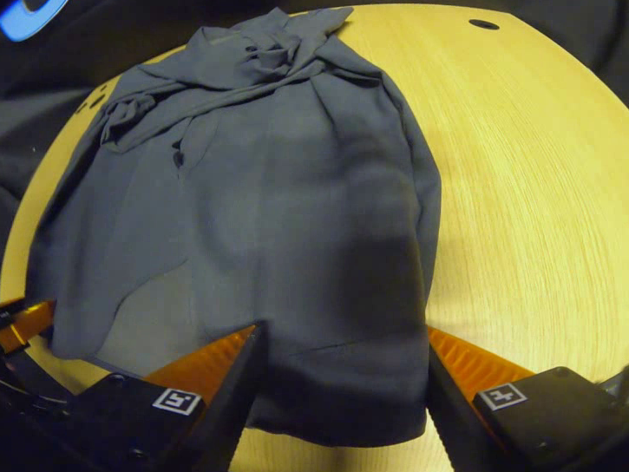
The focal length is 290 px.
### Which would the camera see as farther away: the spot at pixel 364,137 or the spot at pixel 463,244? Tell me briefly.
The spot at pixel 364,137 is further.

### What depth would a depth sensor at the camera report for the spot at pixel 148,322? Tell me briefly.
The spot at pixel 148,322 sits about 18.0 centimetres away.

### How much distance separates the camera from the spot at pixel 155,79? Tell me briefly.
About 33.5 centimetres.

### please estimate depth for the spot at pixel 121,272
Tell me briefly.
20.5 centimetres or so.

